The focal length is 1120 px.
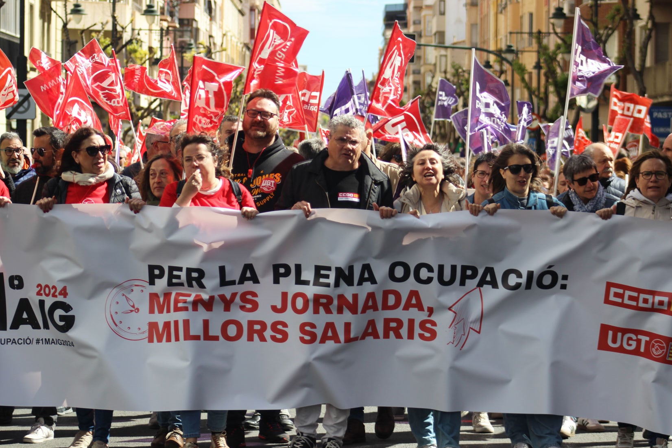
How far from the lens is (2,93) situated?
1295 centimetres

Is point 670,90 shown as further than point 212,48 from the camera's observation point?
No

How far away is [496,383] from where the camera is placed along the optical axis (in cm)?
646

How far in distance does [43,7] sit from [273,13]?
107ft

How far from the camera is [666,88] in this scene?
3373 cm

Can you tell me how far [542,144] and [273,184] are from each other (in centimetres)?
3116

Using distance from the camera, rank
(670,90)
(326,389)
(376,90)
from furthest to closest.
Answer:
(670,90) → (376,90) → (326,389)

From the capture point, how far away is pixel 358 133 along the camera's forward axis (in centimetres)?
692

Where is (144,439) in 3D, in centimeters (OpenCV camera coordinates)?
(-127, 143, 740)

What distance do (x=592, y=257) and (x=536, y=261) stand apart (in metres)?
0.32

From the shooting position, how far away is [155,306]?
6550 millimetres

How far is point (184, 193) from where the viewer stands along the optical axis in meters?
6.65

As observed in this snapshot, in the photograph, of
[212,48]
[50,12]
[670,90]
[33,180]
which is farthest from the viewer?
[212,48]

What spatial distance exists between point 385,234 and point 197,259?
1119 mm

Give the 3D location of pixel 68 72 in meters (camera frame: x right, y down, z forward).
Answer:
(-3.00, -1.69, 12.52)

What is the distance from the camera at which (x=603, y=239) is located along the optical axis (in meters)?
6.53

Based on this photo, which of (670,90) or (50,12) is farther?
(50,12)

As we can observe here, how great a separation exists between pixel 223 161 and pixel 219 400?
1.65 meters

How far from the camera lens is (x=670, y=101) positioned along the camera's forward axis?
109ft

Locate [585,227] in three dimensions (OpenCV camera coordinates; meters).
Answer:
(1.46, 0.02, 6.56)

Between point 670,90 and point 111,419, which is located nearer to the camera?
point 111,419

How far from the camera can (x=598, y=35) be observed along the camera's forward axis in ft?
105

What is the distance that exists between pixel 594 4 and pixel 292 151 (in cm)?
2547
